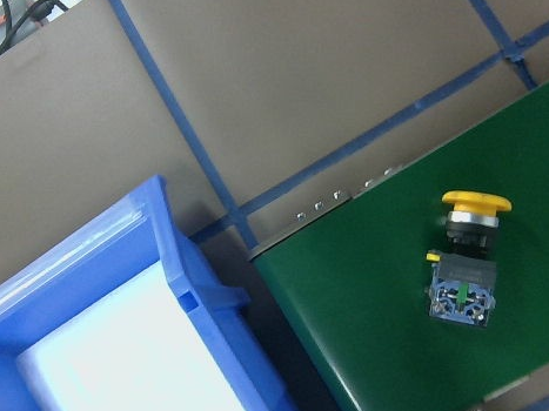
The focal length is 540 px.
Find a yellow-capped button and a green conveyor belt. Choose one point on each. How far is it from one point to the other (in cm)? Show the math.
Yellow-capped button: pixel (470, 202), depth ≈ 33.7 cm
Green conveyor belt: pixel (348, 278), depth ≈ 35.2 cm
Gap across the image ≈ 8.8 cm
Depth gap = 35.2 − 33.7 = 1.5 cm
Straight-line distance = √(gap across the image² + depth gap²) = √(8.8² + 1.5²) = 8.9 cm
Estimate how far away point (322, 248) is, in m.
0.36
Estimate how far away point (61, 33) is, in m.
0.48
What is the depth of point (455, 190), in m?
0.34
